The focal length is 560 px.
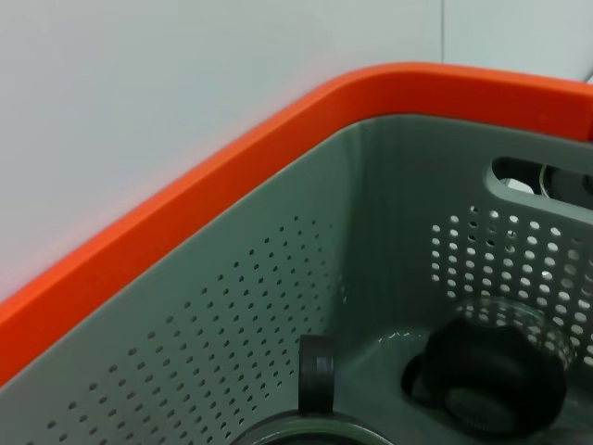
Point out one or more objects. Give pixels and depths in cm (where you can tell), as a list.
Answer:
- dark round vessel (486, 375): 28.0 cm
- dark handle (315, 375)

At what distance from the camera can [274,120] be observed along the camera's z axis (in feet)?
0.84

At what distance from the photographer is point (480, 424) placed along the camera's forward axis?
304 millimetres

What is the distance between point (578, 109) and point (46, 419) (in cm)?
24.6

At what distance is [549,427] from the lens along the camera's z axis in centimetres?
29.9

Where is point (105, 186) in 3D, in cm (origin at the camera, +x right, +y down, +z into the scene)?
(-7.0, -1.5, 21.3)

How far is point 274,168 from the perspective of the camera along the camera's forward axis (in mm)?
262

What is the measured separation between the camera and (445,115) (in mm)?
272

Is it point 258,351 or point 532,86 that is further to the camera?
point 258,351

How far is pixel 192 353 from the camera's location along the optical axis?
0.27 metres

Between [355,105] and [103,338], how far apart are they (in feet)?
0.52

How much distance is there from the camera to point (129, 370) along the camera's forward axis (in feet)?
0.80

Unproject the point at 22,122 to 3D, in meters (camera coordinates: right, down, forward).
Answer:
(-0.086, -0.033, 0.184)

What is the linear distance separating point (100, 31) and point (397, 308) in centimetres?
25.3

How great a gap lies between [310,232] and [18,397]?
6.06 inches

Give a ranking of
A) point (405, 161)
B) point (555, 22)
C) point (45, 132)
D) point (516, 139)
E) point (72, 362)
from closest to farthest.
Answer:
point (45, 132) < point (72, 362) < point (516, 139) < point (405, 161) < point (555, 22)

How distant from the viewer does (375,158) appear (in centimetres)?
29.8

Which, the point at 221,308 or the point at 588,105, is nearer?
the point at 588,105
